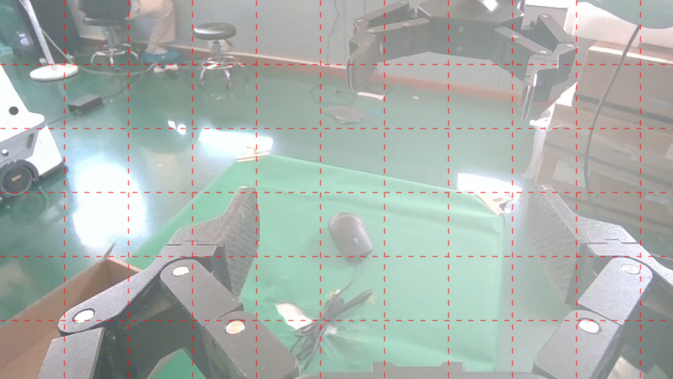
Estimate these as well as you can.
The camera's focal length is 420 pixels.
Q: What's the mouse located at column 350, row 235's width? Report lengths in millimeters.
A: approx. 60 millimeters
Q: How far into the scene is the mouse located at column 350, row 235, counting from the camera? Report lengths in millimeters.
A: approx. 716 millimeters
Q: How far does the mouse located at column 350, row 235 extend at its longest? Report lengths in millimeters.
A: approx. 95 millimeters
